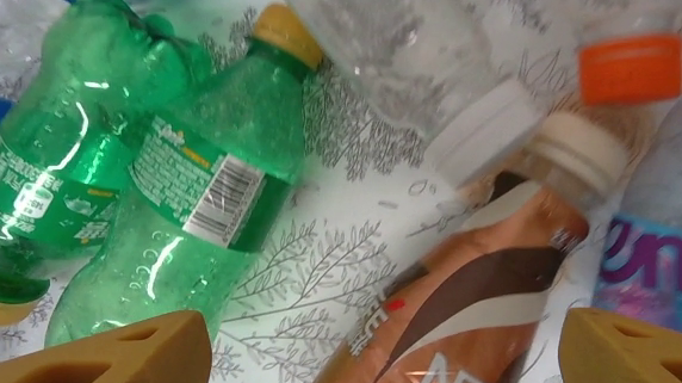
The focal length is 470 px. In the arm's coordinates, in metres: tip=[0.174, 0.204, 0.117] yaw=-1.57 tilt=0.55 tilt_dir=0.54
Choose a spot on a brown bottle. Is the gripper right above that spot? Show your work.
Brown bottle: at (465, 320)
Going straight down, the gripper lands at: (443, 269)
Offset right in the picture: about 0.008 m
Offset up in the picture: about -0.014 m
Picture right, in the arm's axes = (cos(yaw), sin(yaw)) = (cos(-1.57), sin(-1.57)) = (0.001, -1.000)
Picture up, in the arm's axes = (-sin(yaw), cos(yaw)) = (1.000, 0.001)
Move = offset right * picture right + offset up * picture up = 0.008 * (0.001, -1.000) + (-0.014) * (1.000, 0.001) = (-0.014, -0.008) m
New position = tip + move = (0.174, 0.204) + (-0.014, -0.008) = (0.160, 0.196) m
Distance to move = sqrt((-0.014)^2 + (-0.008)^2) = 0.016 m
Lined up (within 0.02 m)? 0.016 < 0.02, so yes
